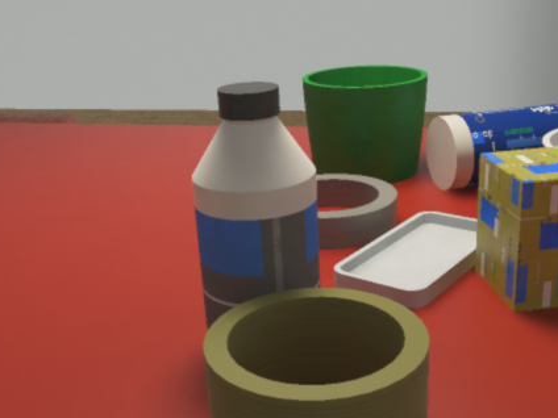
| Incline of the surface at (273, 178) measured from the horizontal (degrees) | 57 |
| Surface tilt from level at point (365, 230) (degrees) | 90 |
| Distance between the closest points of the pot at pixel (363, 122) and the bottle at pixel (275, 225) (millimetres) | 239 |
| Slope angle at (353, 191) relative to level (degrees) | 90 |
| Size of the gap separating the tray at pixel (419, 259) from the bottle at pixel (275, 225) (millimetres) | 44 |
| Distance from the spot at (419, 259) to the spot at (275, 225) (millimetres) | 171 |
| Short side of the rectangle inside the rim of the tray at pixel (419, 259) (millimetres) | 56 |
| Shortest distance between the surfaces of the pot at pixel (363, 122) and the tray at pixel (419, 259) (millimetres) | 104 |
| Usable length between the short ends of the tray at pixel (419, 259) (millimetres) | 120 |
